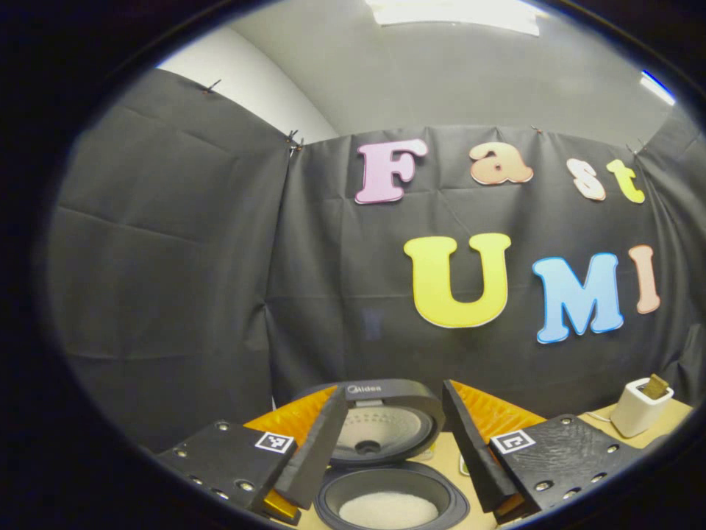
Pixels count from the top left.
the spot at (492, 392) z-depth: 0.551 metres
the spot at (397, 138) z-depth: 0.981 metres
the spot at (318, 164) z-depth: 1.079 metres
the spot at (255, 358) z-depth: 0.775 metres
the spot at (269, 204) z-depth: 1.014 metres
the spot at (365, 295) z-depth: 0.786 metres
